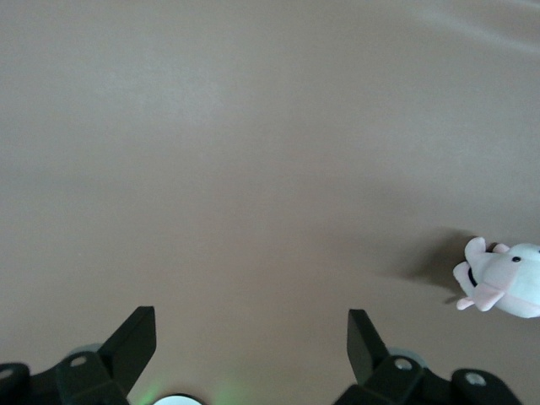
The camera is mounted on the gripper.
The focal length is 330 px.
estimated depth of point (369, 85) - 57.1 centimeters
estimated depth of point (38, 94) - 58.5 centimeters
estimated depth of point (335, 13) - 55.0 centimeters
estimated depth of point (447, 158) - 59.3 centimeters
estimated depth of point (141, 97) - 58.3 centimeters
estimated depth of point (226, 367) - 68.8 centimeters
